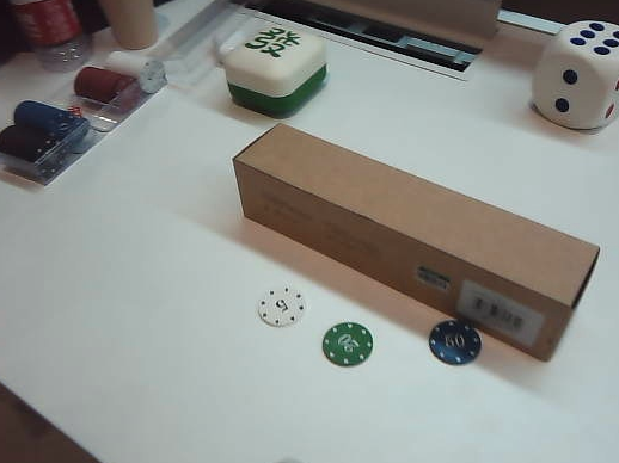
will need to grip the blue chip, how wide is it
around 3.8 centimetres
Any idea how far the rectangular box at pixel x=416, y=235 is from the blue chip at pixel x=454, y=343?
around 8.8 centimetres
